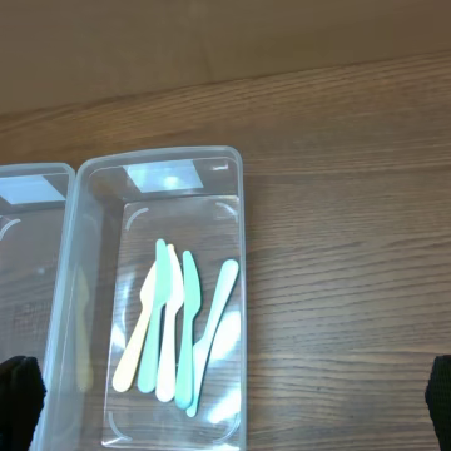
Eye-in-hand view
required lateral move for the pale green plastic knife @ x=192, y=292: left
the light blue utensil @ x=148, y=367 lateral offset from jaws (cm; positive means right): -9.3
viewer distance to the pale green plastic knife @ x=192, y=292 (cm): 47.4
